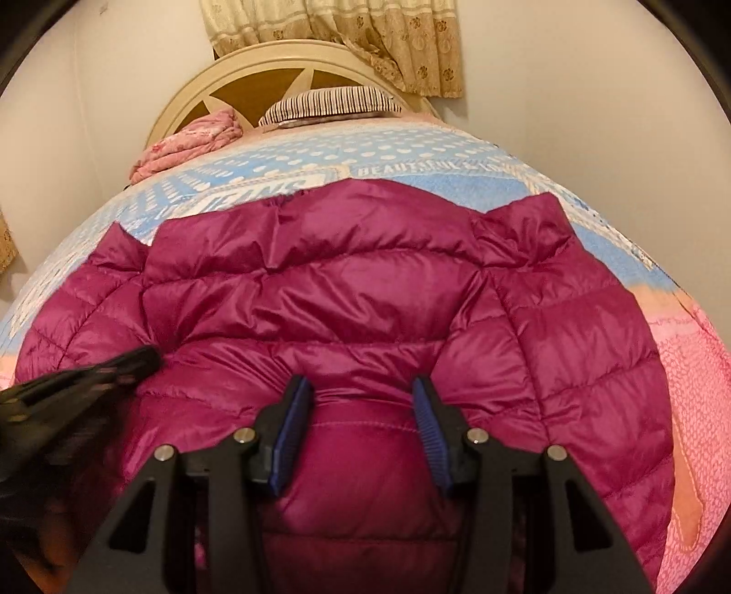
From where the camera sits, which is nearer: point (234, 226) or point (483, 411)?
point (483, 411)

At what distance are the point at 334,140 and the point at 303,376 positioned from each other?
0.716 m

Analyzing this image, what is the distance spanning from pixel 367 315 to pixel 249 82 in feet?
5.554

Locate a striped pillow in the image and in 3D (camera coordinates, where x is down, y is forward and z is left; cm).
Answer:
(329, 103), at (-92.9, 98.6, 12.8)

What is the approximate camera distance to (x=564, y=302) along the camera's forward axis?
0.120 metres

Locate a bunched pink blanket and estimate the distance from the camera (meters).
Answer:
(192, 136), 0.923 meters

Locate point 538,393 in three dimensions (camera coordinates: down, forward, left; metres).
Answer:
(0.034, 0.099, -0.077)

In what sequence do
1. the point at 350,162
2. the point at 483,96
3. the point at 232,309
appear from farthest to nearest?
the point at 483,96 > the point at 350,162 > the point at 232,309

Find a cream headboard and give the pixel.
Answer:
[273,60]

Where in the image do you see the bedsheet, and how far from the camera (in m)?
(411, 168), 0.396 m

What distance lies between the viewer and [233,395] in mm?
105

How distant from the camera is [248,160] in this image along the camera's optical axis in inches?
22.51

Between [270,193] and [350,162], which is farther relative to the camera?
[350,162]

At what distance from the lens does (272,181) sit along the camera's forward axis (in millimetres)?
421

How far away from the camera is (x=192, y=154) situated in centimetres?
92.5

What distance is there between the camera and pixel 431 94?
1147 mm

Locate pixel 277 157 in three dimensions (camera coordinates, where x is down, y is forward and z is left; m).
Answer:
(-0.344, 0.534, 0.179)

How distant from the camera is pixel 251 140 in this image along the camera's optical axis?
93.9 cm

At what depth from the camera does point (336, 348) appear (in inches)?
4.75

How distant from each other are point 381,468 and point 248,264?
0.395 ft

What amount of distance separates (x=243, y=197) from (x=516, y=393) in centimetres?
42.4

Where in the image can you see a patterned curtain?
(365,36)
